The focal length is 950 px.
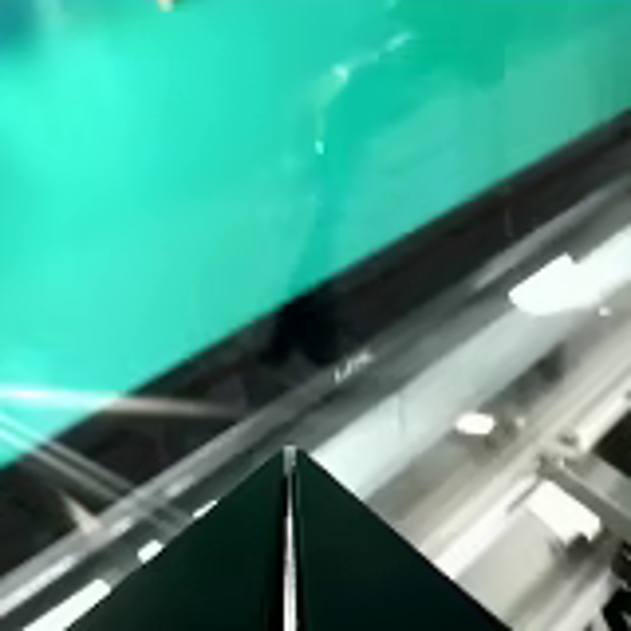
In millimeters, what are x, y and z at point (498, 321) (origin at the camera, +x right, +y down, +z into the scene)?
(108, 4, 562)

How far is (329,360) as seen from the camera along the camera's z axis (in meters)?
0.477

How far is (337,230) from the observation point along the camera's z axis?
1.520ft

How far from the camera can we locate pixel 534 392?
1.962 feet

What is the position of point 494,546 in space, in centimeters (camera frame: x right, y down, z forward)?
(10.9, 14.1, 57.8)

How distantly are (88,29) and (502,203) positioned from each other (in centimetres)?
28.9

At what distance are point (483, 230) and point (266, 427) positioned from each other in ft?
0.607

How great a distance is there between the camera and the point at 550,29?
556 millimetres

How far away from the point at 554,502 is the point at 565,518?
3.1 centimetres

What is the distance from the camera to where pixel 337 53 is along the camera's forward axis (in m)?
0.438

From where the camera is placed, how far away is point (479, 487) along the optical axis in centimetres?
56.1

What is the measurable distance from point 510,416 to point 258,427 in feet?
0.642

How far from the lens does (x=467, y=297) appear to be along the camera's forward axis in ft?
1.807

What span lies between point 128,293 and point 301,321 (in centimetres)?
10.3

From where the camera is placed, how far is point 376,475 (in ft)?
1.615

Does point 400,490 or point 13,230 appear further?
point 400,490

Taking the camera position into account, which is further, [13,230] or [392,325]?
[392,325]

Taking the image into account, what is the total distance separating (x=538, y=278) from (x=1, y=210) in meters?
0.361

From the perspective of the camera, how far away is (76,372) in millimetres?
372

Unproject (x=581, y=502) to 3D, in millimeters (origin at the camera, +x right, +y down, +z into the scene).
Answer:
(153, 108, 546)
